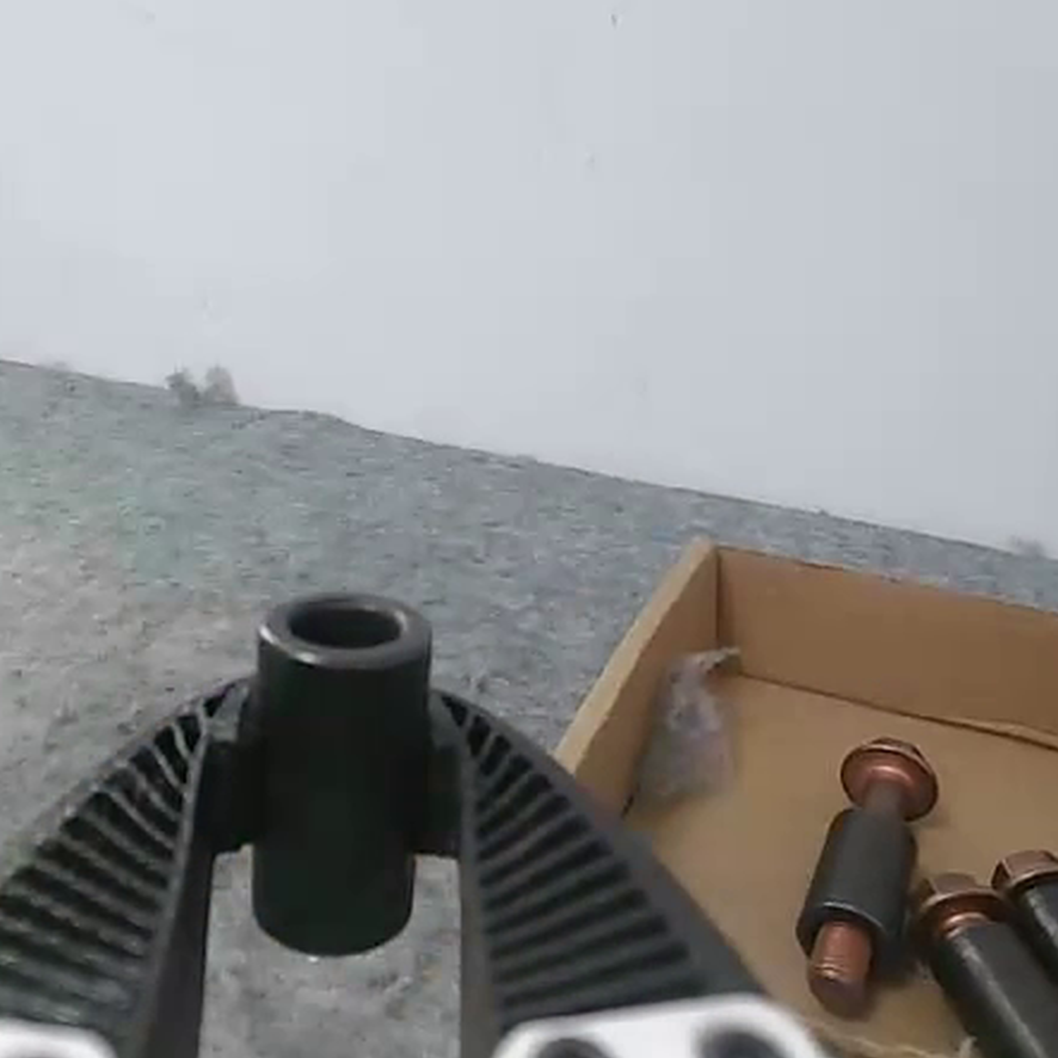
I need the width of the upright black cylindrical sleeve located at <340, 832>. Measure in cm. 2.0cm.
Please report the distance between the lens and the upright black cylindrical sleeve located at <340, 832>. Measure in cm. 11.7cm.
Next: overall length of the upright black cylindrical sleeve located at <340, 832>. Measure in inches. 1.6in.
